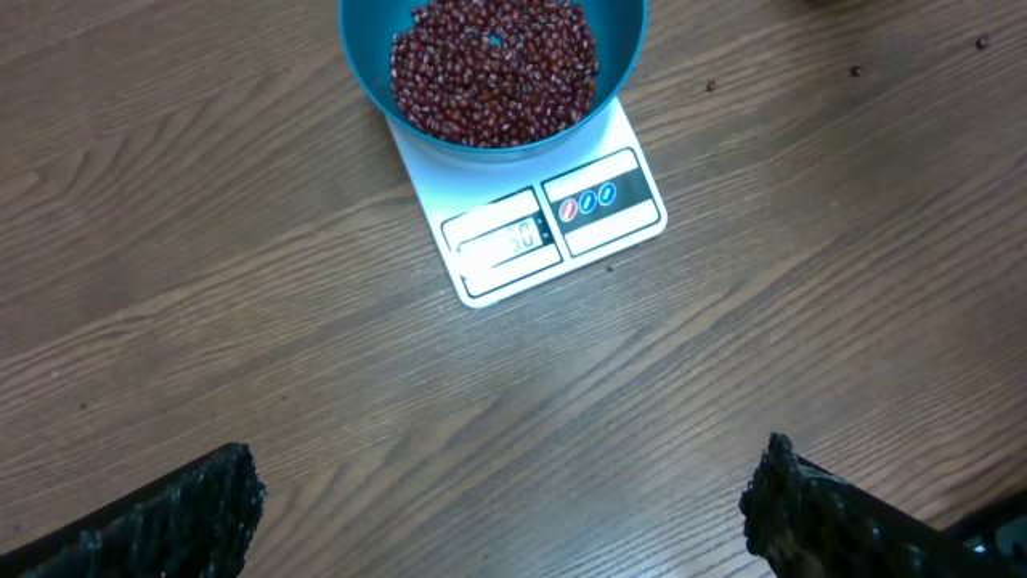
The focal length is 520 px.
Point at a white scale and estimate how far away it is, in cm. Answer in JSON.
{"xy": [536, 215], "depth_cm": 35.3}
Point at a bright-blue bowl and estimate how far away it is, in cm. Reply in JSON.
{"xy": [618, 29], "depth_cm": 31.7}
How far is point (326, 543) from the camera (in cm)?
34.4
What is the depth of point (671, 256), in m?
0.369
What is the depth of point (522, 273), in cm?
35.2
